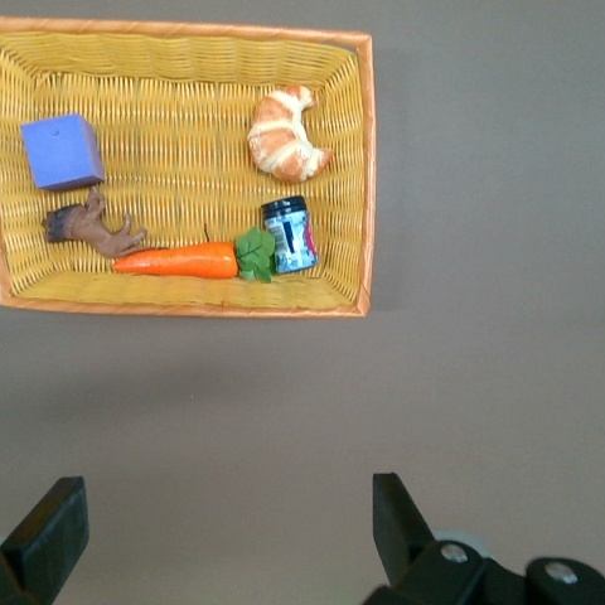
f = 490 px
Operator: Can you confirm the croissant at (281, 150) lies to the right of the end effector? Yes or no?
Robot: Yes
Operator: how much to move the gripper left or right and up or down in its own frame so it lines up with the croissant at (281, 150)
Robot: Right by 3.3 centimetres, up by 17.9 centimetres
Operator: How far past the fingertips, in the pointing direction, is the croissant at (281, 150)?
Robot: 36.9 centimetres
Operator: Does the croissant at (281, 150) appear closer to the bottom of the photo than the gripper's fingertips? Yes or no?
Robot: No
